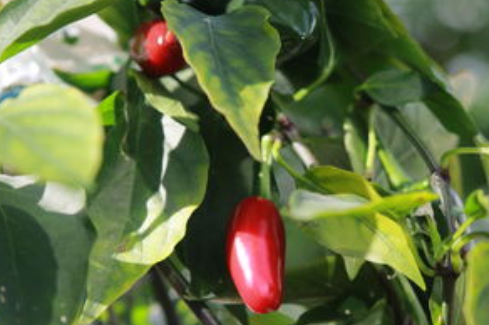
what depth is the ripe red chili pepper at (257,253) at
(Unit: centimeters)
52.1 cm, roughly.
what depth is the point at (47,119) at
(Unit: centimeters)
41.5 cm, roughly.
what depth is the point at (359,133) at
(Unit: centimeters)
63.3 cm, roughly.
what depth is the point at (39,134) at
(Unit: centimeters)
41.0 cm, roughly.
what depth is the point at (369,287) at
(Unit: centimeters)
61.2 cm, roughly.
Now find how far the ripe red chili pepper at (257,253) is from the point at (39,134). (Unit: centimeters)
Roughly 13.4 cm.
